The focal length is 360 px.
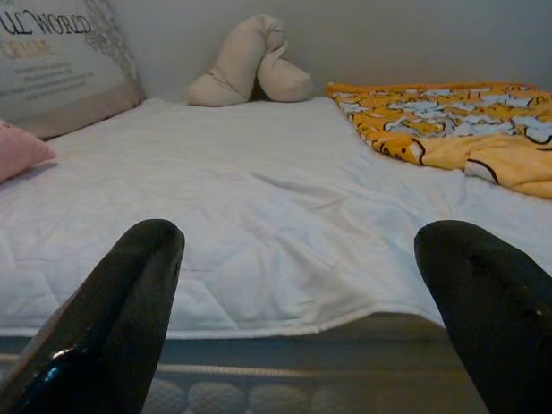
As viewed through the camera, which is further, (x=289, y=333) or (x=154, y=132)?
(x=154, y=132)

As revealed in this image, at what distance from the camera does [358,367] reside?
35.3cm

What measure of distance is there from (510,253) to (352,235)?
0.36 m

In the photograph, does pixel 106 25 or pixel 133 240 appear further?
pixel 106 25

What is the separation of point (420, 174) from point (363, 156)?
5.31 inches

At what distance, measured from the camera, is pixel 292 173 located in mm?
632

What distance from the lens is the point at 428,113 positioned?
3.313 feet

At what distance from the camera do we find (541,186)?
505mm

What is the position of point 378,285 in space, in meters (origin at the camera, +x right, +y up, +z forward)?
(0.100, -0.077, 0.355)

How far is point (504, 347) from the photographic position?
6.9 centimetres

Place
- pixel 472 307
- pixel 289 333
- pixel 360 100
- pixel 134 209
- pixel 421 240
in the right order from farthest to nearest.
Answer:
pixel 360 100 → pixel 134 209 → pixel 289 333 → pixel 421 240 → pixel 472 307

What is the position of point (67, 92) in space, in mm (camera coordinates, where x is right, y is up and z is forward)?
(-580, 318, 999)

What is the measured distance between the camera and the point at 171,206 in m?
0.53

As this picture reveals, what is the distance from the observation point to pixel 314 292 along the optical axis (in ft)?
1.19

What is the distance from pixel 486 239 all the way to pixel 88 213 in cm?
53.8

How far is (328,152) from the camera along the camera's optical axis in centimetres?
73.9

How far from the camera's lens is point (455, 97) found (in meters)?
1.23

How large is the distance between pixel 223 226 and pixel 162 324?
1.272 feet

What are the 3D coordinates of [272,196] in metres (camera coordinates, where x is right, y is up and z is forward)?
(-0.005, 0.016, 0.543)

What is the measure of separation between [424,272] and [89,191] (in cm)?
59.9

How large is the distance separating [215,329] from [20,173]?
1.775 ft

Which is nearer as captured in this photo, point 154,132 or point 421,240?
point 421,240

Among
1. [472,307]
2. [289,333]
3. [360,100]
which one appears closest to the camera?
[472,307]
